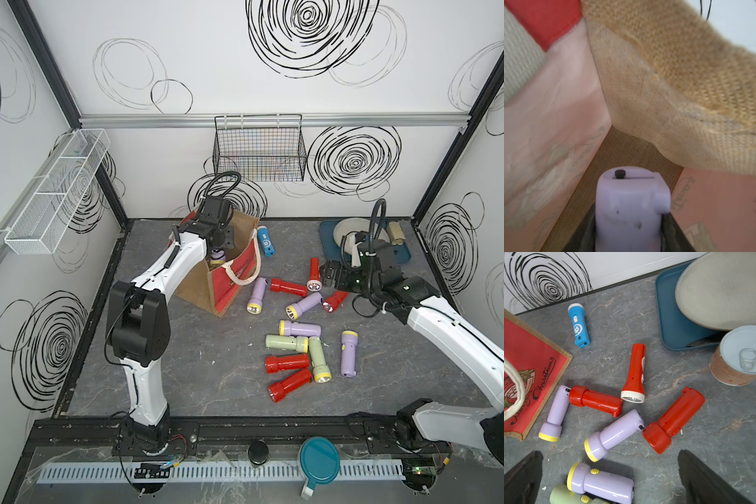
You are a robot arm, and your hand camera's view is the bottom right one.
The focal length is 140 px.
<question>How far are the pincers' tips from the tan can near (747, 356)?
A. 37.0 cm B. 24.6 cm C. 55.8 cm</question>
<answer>B</answer>
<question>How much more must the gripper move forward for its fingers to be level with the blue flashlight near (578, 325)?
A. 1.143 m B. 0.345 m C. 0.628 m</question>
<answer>B</answer>
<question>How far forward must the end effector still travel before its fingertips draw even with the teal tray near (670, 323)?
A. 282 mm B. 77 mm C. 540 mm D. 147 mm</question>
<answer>A</answer>
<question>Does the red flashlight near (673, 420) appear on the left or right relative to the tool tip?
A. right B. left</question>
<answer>A</answer>
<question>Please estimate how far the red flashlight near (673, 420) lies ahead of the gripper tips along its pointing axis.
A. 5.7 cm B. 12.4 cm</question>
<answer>B</answer>
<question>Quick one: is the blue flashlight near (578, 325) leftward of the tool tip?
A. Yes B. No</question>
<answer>A</answer>
